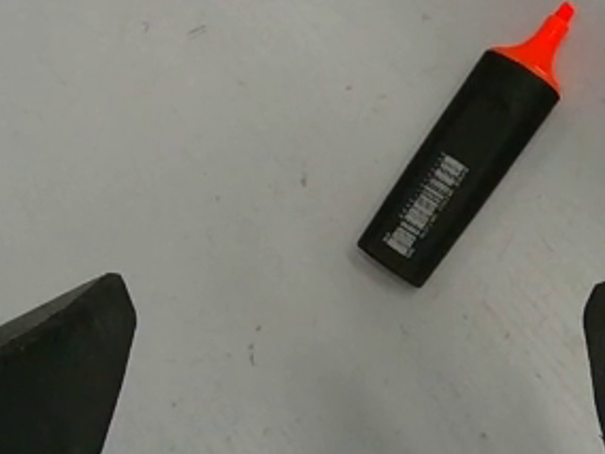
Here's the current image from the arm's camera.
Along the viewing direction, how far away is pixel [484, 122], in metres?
~0.246 m
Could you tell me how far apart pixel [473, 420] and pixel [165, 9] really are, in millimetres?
~173 mm
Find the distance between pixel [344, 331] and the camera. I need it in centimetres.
~25.7 cm
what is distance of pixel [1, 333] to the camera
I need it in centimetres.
~11.9 cm
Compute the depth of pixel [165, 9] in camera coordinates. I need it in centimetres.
~29.5 cm
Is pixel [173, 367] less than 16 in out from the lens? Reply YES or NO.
YES
